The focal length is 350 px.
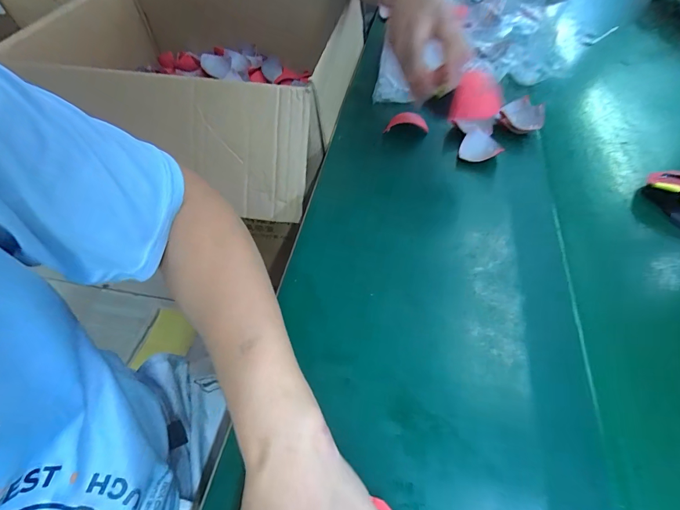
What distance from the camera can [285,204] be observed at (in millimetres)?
482

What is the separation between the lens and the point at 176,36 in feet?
2.861

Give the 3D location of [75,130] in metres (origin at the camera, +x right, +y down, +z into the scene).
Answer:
(-0.170, -0.080, 0.222)

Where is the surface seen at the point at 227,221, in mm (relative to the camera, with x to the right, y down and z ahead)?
(-97, -29, 296)

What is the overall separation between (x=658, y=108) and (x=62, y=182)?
0.822 metres

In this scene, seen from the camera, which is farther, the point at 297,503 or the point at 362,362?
the point at 362,362

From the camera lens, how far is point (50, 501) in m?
0.236

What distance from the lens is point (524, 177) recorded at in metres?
0.451

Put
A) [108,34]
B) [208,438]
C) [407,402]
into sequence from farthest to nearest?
1. [108,34]
2. [208,438]
3. [407,402]

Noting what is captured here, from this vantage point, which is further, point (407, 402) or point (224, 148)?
point (224, 148)

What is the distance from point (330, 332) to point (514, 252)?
0.735 feet

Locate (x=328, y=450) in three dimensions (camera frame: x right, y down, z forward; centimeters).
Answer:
(-0.7, 12.9, 22.7)

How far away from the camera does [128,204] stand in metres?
0.244

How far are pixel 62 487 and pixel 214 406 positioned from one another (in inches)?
7.20

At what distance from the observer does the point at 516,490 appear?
0.257 m

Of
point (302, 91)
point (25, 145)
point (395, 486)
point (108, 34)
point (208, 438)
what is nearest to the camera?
point (25, 145)

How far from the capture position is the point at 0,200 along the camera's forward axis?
0.186 m

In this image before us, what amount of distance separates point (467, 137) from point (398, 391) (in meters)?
0.364

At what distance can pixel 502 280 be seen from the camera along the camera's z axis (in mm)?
363

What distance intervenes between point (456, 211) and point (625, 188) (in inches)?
9.02

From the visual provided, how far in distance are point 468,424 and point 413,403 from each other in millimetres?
45

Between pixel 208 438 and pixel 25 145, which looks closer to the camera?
pixel 25 145

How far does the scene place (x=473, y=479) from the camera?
0.261 meters
